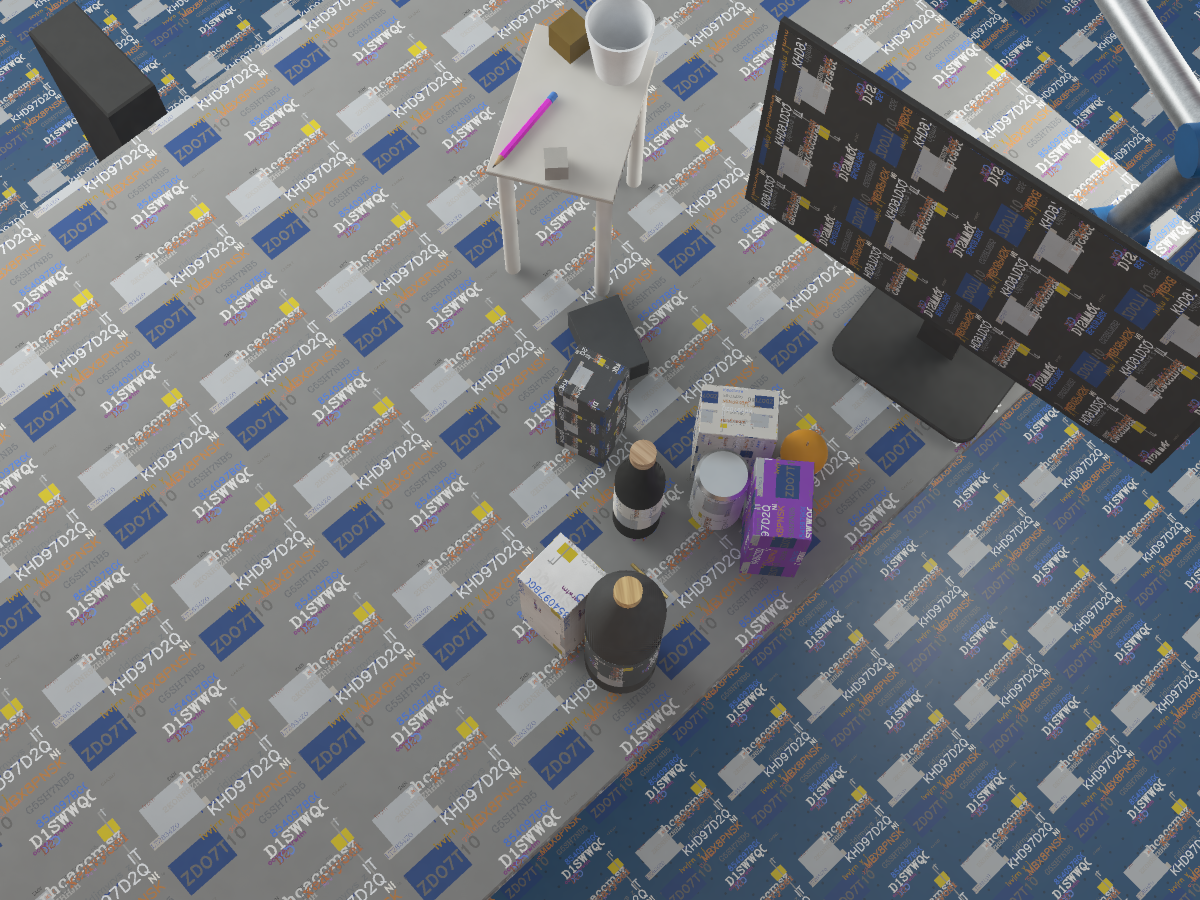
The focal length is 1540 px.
Prompt: distance camera the cube near (569, 36)
Response: 1.82 m.

Prompt: How distant is the cube near (569, 36) from the point at (592, 273)?
Response: 0.35 m.

Prompt: Any idea how far the block near (556, 163) is from the point at (644, 74)?
Response: 0.18 m.

Prompt: I need to know: is the point at (1037, 407) nearer the camera than the point at (611, 458) is? True or false?
Response: False.

